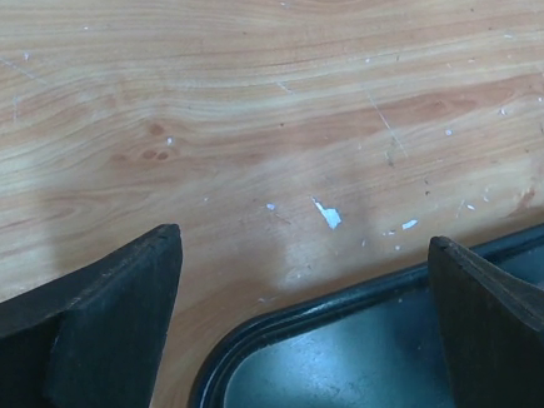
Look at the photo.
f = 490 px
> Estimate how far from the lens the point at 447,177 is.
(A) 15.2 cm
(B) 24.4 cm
(B) 24.4 cm
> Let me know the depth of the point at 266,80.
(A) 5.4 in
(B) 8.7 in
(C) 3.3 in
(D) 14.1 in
(B) 8.7 in
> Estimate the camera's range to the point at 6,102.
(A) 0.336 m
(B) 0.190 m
(B) 0.190 m
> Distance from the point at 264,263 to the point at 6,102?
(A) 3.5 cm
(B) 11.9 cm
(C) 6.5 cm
(B) 11.9 cm
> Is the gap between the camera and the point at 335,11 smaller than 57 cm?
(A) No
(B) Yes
(B) Yes
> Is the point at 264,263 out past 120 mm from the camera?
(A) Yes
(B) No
(A) Yes
